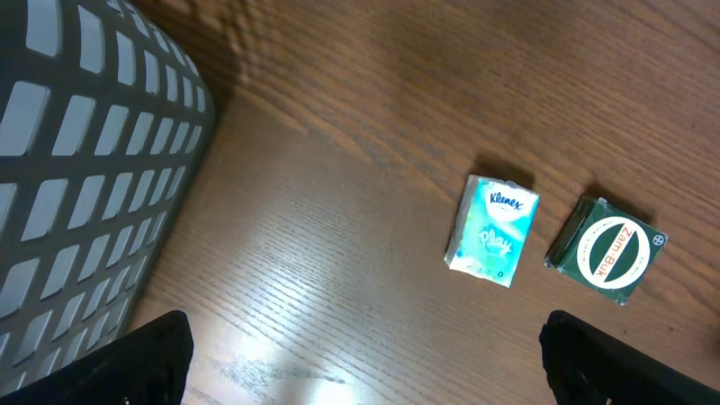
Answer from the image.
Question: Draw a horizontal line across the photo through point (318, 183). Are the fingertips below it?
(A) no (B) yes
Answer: B

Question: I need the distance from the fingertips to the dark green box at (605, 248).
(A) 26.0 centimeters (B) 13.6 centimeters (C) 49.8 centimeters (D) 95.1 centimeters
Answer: A

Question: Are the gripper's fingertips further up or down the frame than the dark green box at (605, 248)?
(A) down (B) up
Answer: A

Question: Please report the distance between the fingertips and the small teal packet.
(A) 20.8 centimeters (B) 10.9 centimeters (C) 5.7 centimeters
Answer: A

